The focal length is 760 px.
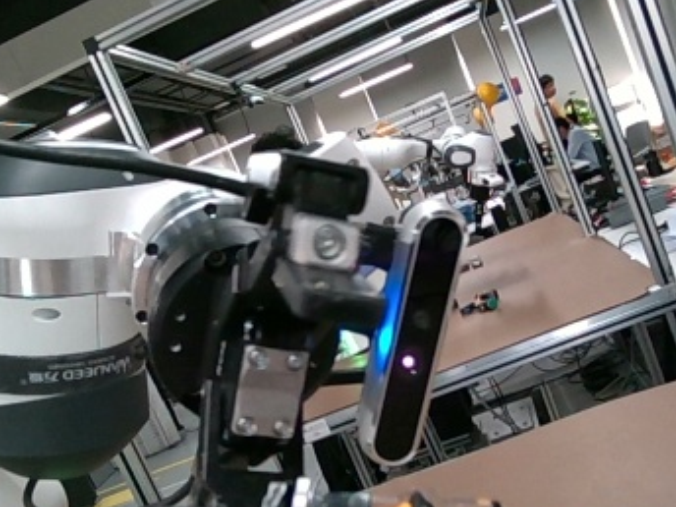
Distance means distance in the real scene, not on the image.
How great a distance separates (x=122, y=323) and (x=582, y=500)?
881 mm

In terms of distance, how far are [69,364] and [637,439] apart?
3.373ft

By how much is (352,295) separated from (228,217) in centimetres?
8.0

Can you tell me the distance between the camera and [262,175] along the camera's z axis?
27.6cm

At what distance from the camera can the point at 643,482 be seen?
1.02 meters

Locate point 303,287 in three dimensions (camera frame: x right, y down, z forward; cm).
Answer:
(-1.1, 1.1, 24.5)

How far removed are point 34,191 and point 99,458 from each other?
0.428ft

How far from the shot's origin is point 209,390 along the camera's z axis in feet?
0.97

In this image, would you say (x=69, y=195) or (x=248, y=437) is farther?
(x=69, y=195)

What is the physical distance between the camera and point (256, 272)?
0.866 feet

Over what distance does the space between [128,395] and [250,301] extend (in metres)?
0.12

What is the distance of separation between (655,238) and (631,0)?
0.84m

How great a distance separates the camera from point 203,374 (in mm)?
298

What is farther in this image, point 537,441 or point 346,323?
point 537,441

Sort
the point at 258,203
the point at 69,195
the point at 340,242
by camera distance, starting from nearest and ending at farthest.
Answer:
the point at 340,242, the point at 258,203, the point at 69,195

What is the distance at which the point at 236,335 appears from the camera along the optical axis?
0.29m

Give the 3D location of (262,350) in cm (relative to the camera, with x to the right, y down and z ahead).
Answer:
(-2.8, 3.7, 28.7)

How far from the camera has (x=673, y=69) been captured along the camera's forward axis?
124.7cm

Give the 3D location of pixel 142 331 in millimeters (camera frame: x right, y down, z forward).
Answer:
(-91, 37, 358)

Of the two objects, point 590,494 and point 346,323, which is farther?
point 590,494

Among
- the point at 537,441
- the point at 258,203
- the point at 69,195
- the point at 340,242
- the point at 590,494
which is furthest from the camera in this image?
the point at 537,441

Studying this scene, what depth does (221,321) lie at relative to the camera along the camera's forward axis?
289 millimetres

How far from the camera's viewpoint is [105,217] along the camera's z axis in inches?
13.58
